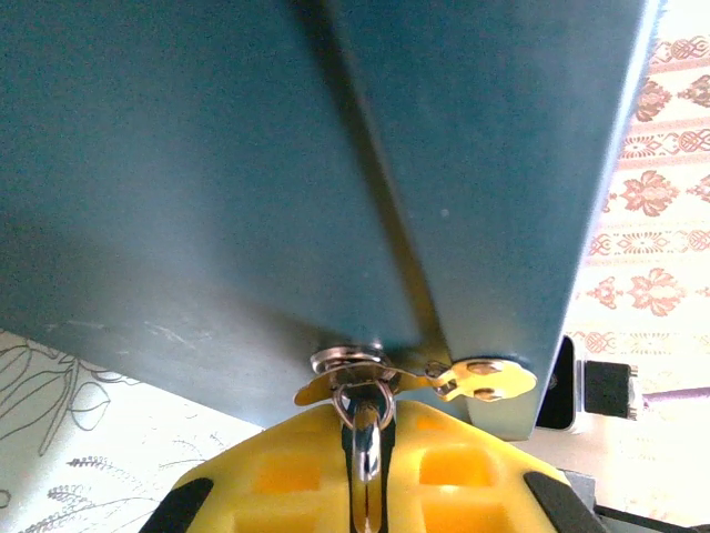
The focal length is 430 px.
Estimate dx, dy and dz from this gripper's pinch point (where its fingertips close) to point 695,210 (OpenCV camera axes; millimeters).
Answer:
(464, -113, 499)

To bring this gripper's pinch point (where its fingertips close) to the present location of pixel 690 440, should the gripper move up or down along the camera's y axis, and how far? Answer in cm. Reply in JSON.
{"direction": "down", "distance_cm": 19.5}

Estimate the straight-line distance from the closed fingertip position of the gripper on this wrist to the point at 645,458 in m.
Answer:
0.662

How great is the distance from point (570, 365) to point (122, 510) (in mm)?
172

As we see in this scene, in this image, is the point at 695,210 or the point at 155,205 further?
the point at 695,210

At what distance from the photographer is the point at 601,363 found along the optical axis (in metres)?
0.186

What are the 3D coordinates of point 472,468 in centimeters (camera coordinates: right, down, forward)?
(1.9, 3.3, 7.0)

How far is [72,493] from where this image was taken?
0.085m

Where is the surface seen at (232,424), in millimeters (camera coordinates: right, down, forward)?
(-40, 50, 136)

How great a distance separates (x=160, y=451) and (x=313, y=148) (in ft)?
0.318

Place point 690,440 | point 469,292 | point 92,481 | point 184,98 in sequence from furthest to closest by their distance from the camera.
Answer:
point 690,440 → point 92,481 → point 469,292 → point 184,98

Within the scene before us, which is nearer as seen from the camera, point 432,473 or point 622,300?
point 432,473

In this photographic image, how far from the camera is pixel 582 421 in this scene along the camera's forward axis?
0.181m

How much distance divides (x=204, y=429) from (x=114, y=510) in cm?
3.2

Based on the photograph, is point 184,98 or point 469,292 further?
point 469,292

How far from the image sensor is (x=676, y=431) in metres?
0.574

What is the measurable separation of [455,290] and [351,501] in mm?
34

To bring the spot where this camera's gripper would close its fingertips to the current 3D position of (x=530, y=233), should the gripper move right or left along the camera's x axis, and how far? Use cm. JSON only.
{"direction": "right", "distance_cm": 1.8}

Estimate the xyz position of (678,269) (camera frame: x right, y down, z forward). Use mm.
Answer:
(442, 3, 591)

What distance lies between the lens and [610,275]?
0.616m

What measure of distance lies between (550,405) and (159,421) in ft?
0.518

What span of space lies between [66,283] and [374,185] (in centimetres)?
5.3

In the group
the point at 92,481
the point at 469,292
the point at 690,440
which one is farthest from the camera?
the point at 690,440

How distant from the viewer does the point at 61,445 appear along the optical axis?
83 mm

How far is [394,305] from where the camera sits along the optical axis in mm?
67

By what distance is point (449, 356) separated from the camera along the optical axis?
7.9 centimetres

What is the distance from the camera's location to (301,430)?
3.05 inches
